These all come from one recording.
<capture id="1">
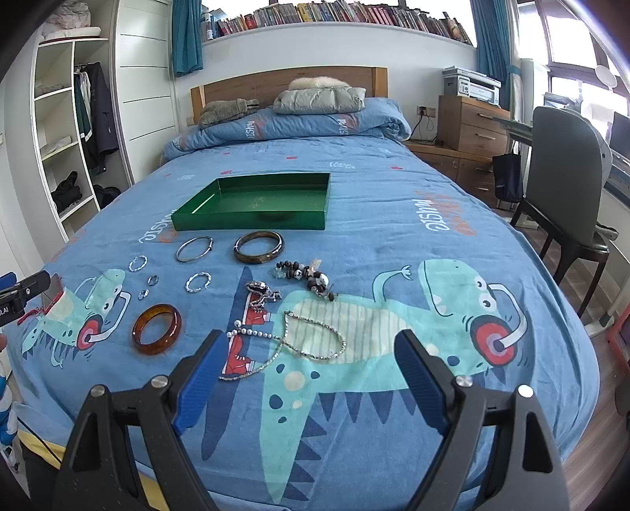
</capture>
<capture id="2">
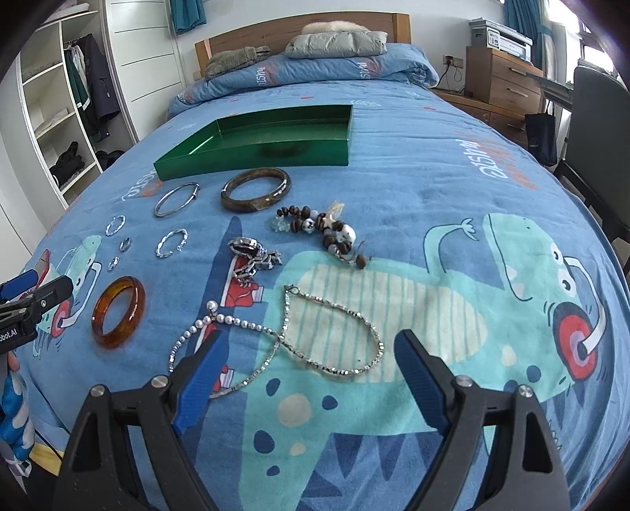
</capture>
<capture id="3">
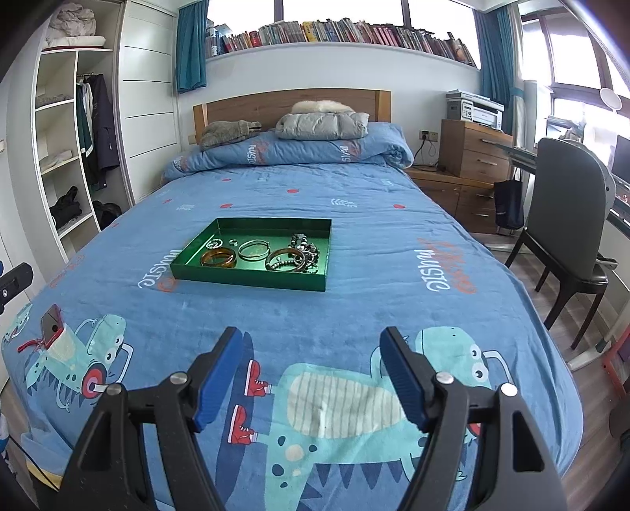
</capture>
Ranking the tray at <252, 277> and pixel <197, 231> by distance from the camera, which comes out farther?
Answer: pixel <197, 231>
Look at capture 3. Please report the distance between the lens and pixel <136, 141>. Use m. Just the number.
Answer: 1.203
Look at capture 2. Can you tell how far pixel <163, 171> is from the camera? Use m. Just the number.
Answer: 0.311
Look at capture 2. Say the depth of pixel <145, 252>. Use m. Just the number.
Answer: 0.217
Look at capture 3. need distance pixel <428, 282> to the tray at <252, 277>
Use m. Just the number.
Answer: 0.309
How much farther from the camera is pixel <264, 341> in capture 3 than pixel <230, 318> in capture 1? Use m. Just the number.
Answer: 0.049
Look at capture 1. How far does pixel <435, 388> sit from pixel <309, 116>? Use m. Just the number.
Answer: 1.477
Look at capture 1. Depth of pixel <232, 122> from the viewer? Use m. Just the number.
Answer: 1.259
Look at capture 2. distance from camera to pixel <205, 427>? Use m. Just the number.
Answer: 0.110
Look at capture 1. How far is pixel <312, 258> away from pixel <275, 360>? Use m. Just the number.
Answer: 0.160
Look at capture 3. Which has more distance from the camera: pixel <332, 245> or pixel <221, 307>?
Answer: pixel <332, 245>
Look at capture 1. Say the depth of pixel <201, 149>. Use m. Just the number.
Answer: 1.341
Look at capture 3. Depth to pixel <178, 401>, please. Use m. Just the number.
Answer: 0.060
